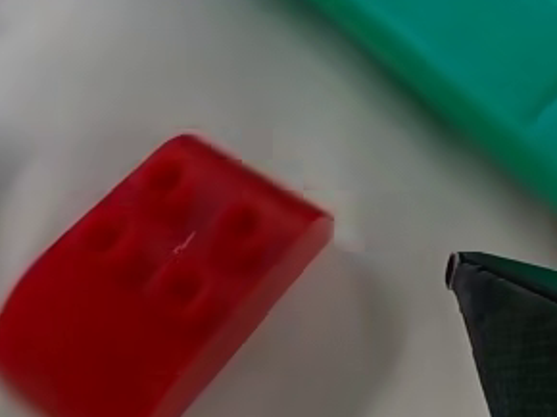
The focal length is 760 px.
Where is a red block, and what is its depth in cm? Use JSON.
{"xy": [131, 312], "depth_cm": 12.4}
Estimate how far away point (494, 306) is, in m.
0.092
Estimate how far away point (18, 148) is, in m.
0.166
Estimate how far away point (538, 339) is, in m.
0.081
